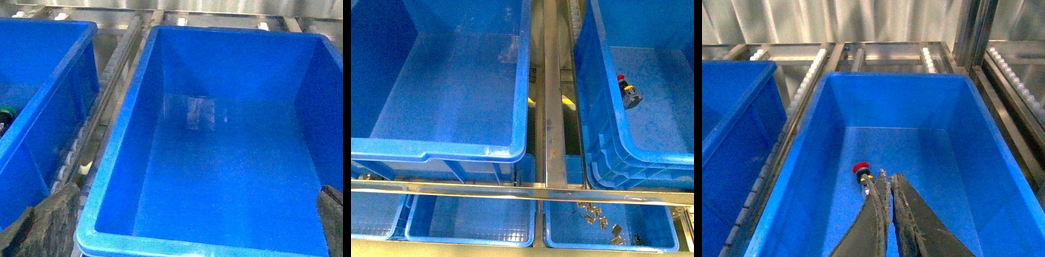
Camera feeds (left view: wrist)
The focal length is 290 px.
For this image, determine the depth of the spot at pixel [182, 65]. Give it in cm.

approx. 68.5 cm

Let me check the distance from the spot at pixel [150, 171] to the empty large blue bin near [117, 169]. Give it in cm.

approx. 20.2 cm

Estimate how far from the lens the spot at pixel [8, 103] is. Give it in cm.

approx. 69.1 cm

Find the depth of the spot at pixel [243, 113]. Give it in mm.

approx. 679 mm

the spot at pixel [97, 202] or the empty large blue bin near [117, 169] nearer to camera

the spot at pixel [97, 202]

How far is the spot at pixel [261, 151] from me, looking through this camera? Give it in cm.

approx. 58.4 cm

